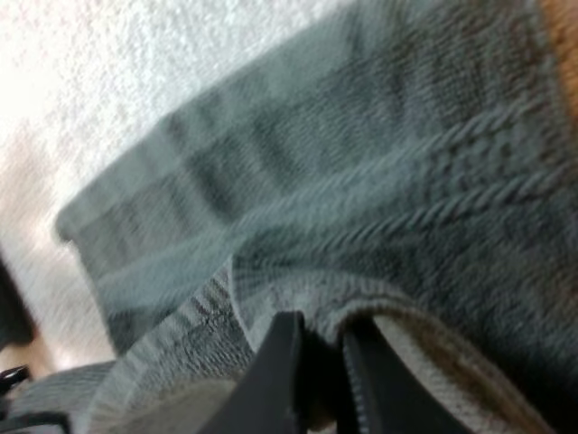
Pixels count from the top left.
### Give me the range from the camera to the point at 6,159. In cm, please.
36.1 cm.

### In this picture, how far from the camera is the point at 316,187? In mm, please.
204 mm.

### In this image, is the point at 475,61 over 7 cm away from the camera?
Yes.

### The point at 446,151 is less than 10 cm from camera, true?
No.

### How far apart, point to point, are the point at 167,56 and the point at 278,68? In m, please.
0.059 m.

